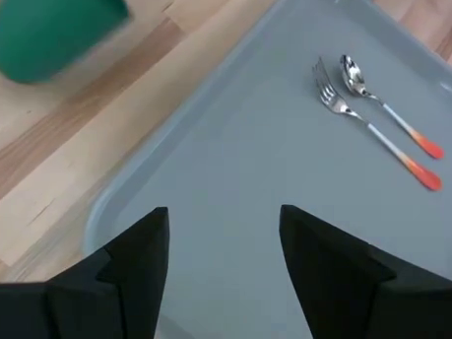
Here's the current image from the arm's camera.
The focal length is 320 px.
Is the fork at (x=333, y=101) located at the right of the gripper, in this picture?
Yes
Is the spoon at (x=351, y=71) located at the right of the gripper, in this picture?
Yes
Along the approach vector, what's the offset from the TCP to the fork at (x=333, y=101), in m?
The fork at (x=333, y=101): 0.27 meters.
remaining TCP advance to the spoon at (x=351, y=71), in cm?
Estimated 29 centimeters.
